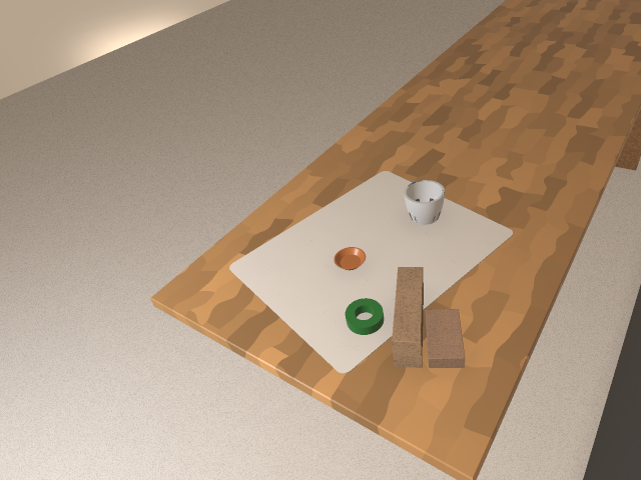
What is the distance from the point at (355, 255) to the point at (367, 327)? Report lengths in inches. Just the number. 7.6
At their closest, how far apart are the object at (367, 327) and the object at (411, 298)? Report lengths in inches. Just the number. 0.9
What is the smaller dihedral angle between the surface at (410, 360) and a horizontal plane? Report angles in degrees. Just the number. 90
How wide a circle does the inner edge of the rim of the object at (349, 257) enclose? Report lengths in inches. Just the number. 2.2
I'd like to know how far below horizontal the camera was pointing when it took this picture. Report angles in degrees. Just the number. 40
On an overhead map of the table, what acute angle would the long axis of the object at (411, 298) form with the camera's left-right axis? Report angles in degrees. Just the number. 80
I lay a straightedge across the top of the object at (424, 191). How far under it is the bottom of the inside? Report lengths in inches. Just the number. 2.3
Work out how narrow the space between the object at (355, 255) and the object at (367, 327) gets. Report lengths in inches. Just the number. 3.2
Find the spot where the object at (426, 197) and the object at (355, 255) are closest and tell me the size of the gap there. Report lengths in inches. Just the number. 5.2
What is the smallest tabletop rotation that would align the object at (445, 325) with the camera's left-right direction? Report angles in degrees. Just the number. 83
